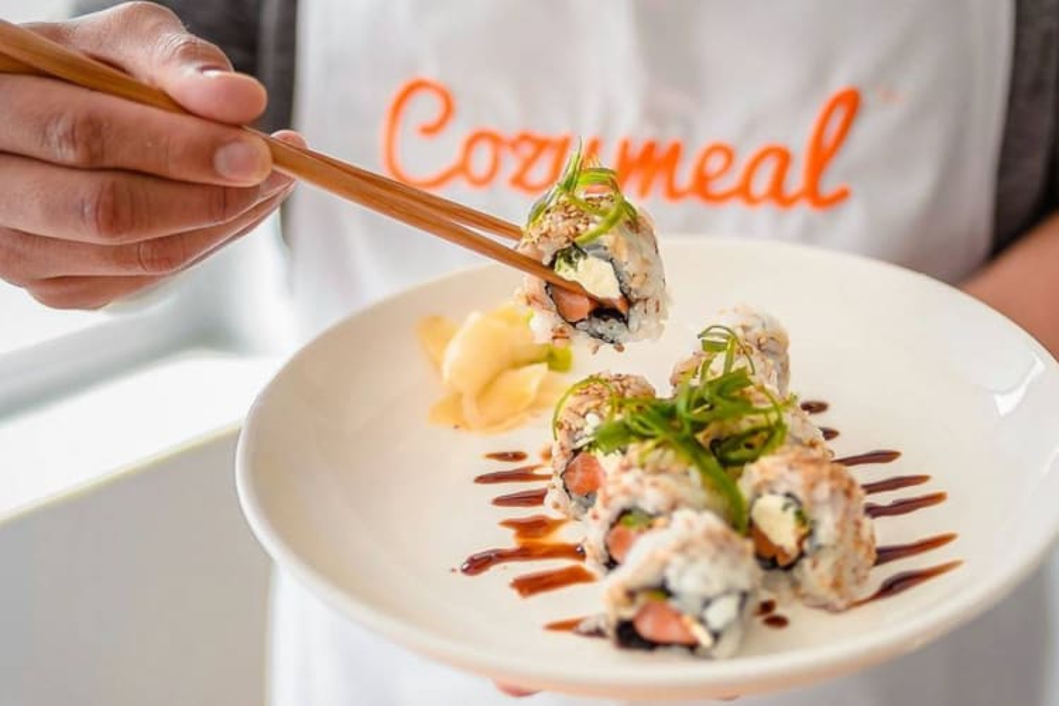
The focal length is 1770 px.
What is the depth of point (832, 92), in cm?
59.1
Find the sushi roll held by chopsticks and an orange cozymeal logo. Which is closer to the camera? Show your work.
Sushi roll held by chopsticks: pixel (593, 261), depth ≈ 51.4 cm
Orange cozymeal logo: pixel (624, 158), depth ≈ 59.8 cm
Comparison: 51.4 < 59.8
Closer: sushi roll held by chopsticks
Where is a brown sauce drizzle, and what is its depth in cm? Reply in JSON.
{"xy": [520, 555], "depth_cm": 49.5}
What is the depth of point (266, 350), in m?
0.784
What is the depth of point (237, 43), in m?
0.627
